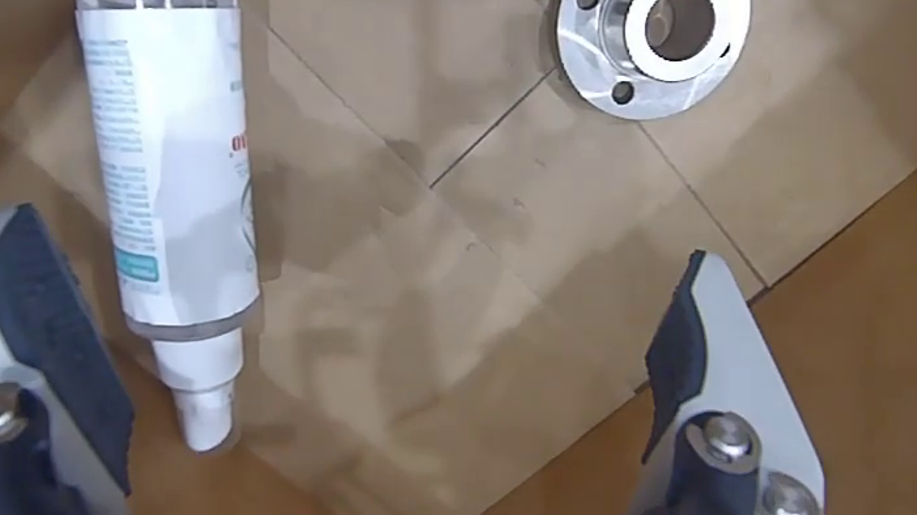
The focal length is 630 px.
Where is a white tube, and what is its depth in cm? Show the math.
Position in the image: (170, 162)
Opposite edges: (109, 220), (252, 211)
Apparent size = sqrt((252 - 109)^2 + (220 - 211)^2) = 143 px
Physical size: about 3.8 cm
Depth = focal length * physical size / apparent size = 630 * 3.8 / 143 = 16.7 cm
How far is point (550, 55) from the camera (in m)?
0.188
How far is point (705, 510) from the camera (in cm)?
7.5
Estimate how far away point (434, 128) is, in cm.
19.5
